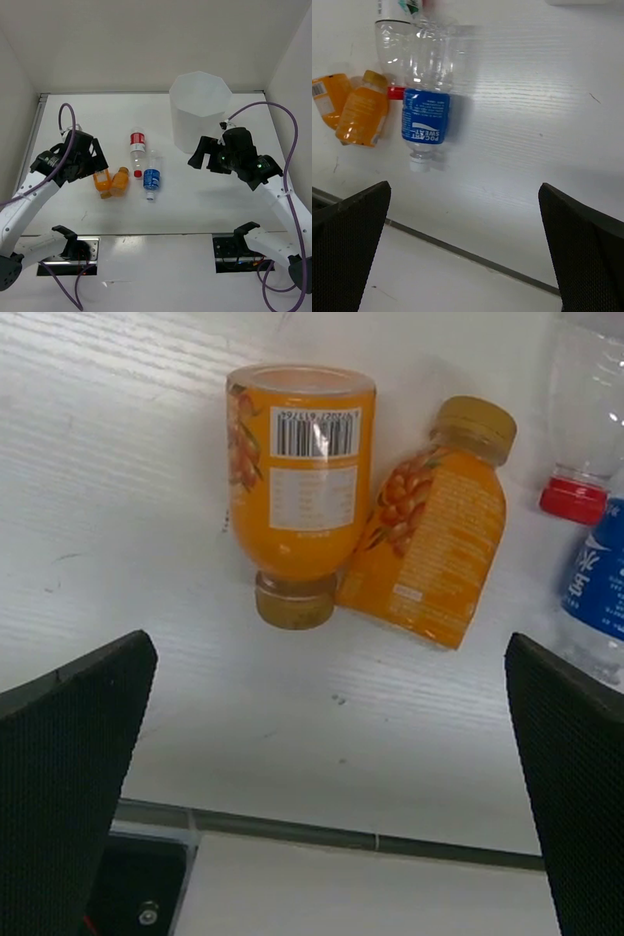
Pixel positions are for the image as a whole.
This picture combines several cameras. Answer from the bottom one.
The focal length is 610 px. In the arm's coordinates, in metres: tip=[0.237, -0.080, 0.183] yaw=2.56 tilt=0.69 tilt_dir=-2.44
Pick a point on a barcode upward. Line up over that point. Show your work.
Barcode upward: pixel (303, 491)
Going straight down, the gripper lands at: (275, 551)
Offset right in the image ≈ 0.010 m
Offset up in the image ≈ 0.027 m
Image right, in the arm's axes = (cos(yaw), sin(yaw)) = (cos(2.56), sin(2.56)) = (-0.836, 0.549)
Image up, in the arm's axes = (-sin(yaw), cos(yaw)) = (-0.549, -0.836)
Move = offset right × image right + offset up × image up = 0.010 × (-0.836, 0.549) + 0.027 × (-0.549, -0.836) = (-0.023, -0.017) m
Goal = tip + move = (0.237, -0.080) + (-0.023, -0.017) = (0.214, -0.097) m
Distance to move = √((-0.023)² + (-0.017)²) = 0.029 m
Lined up to begin with (within 0.02 m)? 0.029 ≥ 0.02, so no
